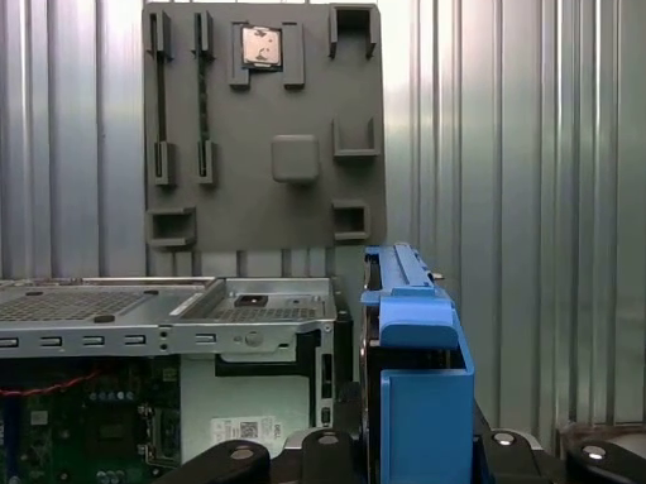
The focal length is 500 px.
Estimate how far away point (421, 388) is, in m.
0.10
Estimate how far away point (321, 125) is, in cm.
44.8
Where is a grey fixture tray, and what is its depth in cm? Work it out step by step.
Location: (266, 65)
Endpoints: (261, 4), (267, 248)
Size in the image = √((267 − 261)² + (248 − 4)²) = 244 px
True size ≈ 21.6 cm
Distance from the camera = focal length × true size / size in the image = 500 × 21.6 / 244 = 44.3 cm
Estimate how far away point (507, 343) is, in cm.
48.2
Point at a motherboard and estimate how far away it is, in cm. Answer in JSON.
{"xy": [73, 431], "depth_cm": 41.9}
